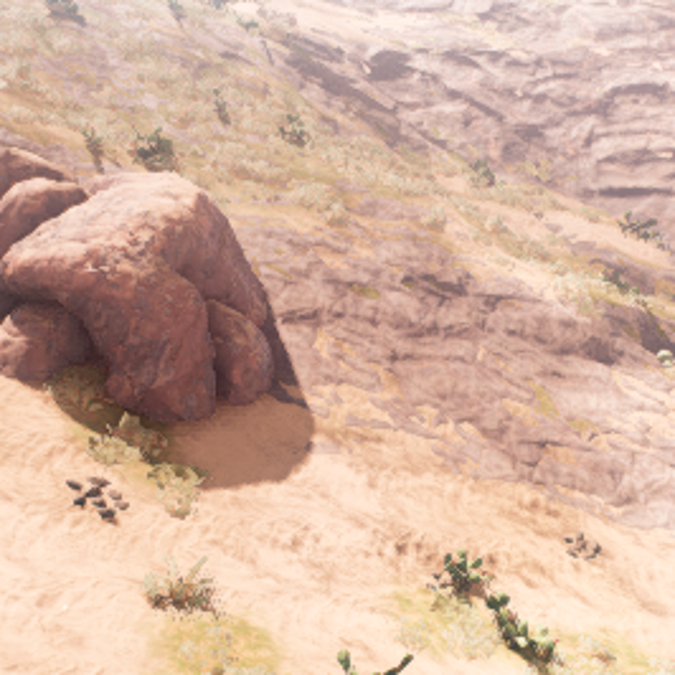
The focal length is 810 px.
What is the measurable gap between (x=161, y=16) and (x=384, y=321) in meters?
12.6

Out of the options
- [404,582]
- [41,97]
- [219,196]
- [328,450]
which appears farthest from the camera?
[41,97]

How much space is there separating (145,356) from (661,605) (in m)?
7.95

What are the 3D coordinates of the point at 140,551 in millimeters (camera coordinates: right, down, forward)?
(-2111, 2349, 8651)

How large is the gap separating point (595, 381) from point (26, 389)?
9979mm

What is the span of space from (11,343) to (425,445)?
20.0 feet

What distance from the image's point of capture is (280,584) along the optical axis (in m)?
8.78

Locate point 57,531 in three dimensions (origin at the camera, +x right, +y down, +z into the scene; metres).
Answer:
(-2.98, 2.11, 8.63)

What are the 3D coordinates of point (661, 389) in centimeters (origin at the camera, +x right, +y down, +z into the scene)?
(642, 109, 1576)

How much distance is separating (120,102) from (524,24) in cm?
2023

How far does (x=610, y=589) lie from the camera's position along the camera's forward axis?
10.8 m

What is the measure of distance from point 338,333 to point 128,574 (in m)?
6.61

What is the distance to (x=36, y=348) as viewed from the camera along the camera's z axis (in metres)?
11.2

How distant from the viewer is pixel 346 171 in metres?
18.5

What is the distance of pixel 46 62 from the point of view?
730 inches

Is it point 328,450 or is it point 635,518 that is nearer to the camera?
point 328,450

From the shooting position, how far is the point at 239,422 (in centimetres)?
1164

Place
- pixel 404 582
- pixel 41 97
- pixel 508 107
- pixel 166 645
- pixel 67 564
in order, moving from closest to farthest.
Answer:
1. pixel 166 645
2. pixel 67 564
3. pixel 404 582
4. pixel 41 97
5. pixel 508 107

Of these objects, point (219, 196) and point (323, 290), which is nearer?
point (323, 290)

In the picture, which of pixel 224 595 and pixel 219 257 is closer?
pixel 224 595

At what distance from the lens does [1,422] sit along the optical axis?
10192 mm

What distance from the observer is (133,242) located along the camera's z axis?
11.6 meters

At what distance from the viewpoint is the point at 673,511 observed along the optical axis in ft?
43.2
